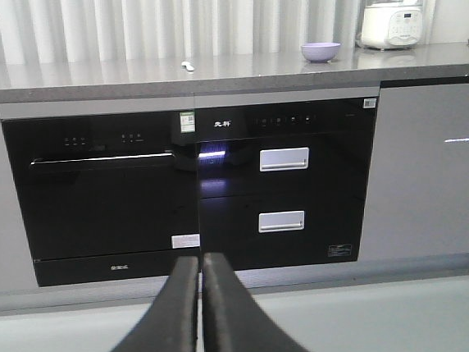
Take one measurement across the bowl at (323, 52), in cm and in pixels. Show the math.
True size ≈ 11.3 cm
Edges: (302, 52), (336, 52)
Apparent size = 336 - 302 = 34 px
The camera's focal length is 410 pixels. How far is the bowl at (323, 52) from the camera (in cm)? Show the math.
Distance from the camera = focal length × true size / apparent size = 410 × 11.3 / 34 = 136.3 cm
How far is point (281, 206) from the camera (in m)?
1.429
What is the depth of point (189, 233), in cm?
144.1
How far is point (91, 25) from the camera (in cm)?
177.2
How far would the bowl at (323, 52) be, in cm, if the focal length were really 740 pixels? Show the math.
Distance from the camera = focal length × true size / apparent size = 740 × 11.3 / 34 = 245.9 cm
